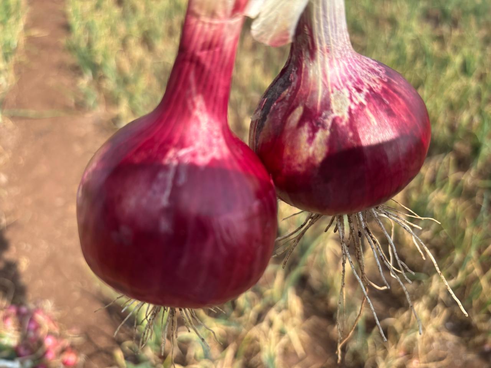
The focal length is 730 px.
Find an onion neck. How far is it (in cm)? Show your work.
Position in the image: (203, 67)
Edge pixels: (189, 115), (217, 18)
Apparent size = √((217 - 189)² + (115 - 18)²) = 101 px
Real size ≈ 4.0 cm
Depth = focal length · real size / apparent size = 730 · 4.0 / 101 = 28.9 cm
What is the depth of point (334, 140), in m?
0.307
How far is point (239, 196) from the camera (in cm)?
27.8
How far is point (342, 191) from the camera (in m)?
0.313
